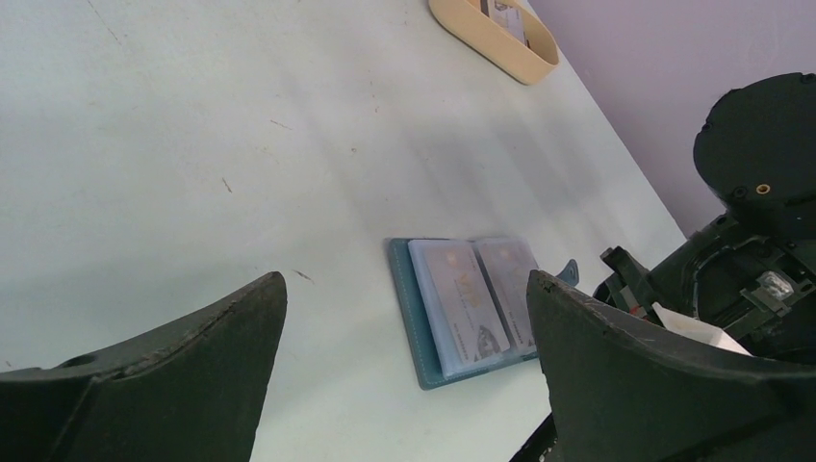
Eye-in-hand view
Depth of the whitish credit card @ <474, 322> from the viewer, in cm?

Approximately 29.3 cm.

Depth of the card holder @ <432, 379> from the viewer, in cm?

Approximately 26.3 cm.

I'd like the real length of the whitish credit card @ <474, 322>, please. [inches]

Approximately 3.3 in.

